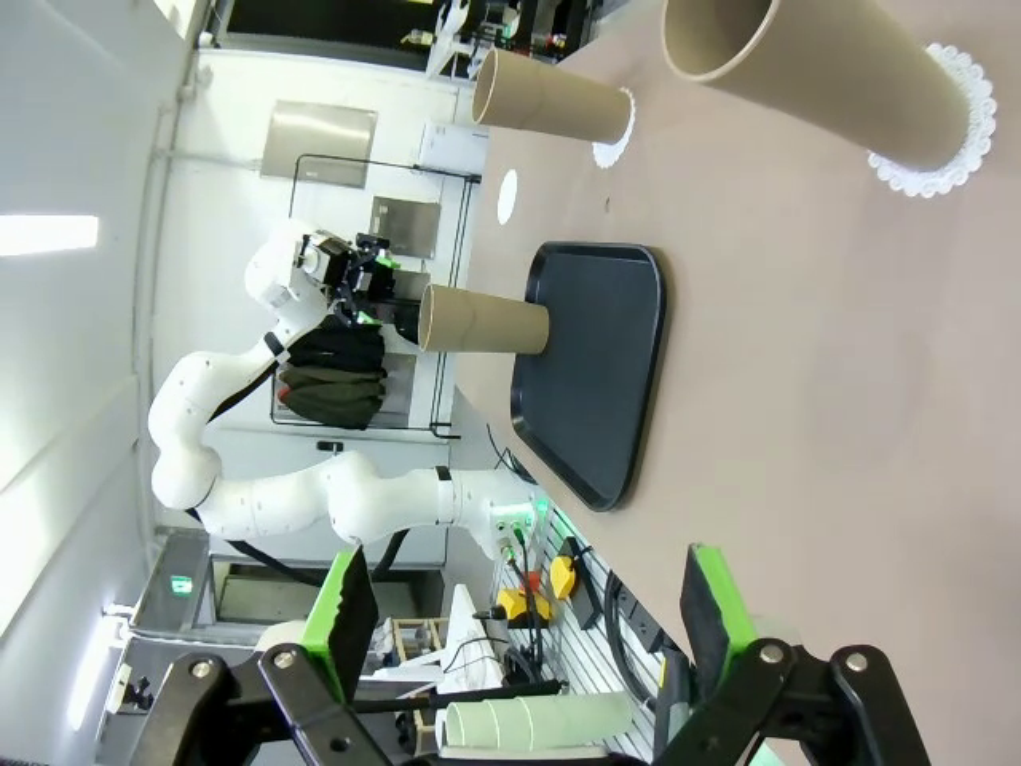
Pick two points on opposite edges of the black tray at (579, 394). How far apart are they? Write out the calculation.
Real size ~ 26.4 cm
Edge pixels: (566, 482), (604, 244)
Size in pixels = sqrt((604 - 566)**2 + (482 - 244)**2) = 241 px
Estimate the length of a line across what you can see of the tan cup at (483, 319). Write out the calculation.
Real size ~ 7.2 cm
Edge pixels: (481, 352), (485, 295)
Size in pixels = sqrt((485 - 481)**2 + (352 - 295)**2) = 57 px
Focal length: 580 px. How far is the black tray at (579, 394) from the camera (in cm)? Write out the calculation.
Distance from the camera = focal length * real size / size in pixels = 580 * 26.4 / 241 = 63.5 cm
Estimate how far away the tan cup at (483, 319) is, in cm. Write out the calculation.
Distance from the camera = focal length * real size / size in pixels = 580 * 7.2 / 57 = 73.3 cm
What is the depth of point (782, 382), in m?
0.357
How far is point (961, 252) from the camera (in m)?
0.226
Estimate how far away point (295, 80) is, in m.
3.617
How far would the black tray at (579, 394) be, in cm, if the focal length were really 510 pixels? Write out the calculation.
Distance from the camera = focal length * real size / size in pixels = 510 * 26.4 / 241 = 55.9 cm
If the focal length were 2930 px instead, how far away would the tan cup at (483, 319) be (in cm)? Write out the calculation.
Distance from the camera = focal length * real size / size in pixels = 2930 * 7.2 / 57 = 370.1 cm
